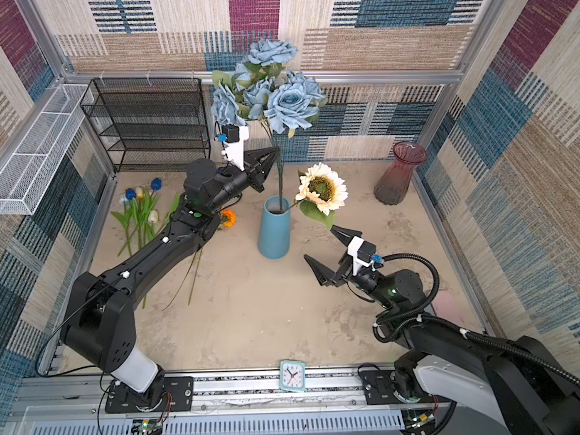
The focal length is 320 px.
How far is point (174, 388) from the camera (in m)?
0.748
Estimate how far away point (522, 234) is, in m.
0.783
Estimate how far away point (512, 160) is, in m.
0.809
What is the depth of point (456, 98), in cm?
103.3
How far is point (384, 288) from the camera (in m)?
0.641
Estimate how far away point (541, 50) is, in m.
0.723
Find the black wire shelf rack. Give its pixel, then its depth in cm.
(143, 125), 112.1 cm
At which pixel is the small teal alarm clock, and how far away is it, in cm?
(291, 373), 75.7 cm
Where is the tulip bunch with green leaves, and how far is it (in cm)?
(138, 212), 106.6 cm
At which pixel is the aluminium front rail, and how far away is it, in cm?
(330, 404), 73.7 cm
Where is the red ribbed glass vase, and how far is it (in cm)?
(392, 189), 106.9 cm
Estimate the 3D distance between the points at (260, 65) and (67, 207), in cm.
75.5
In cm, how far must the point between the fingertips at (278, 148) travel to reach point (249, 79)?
16.4
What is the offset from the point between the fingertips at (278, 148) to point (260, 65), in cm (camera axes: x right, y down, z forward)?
-4.2, -14.5, -10.4
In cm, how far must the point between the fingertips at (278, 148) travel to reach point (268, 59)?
19.5
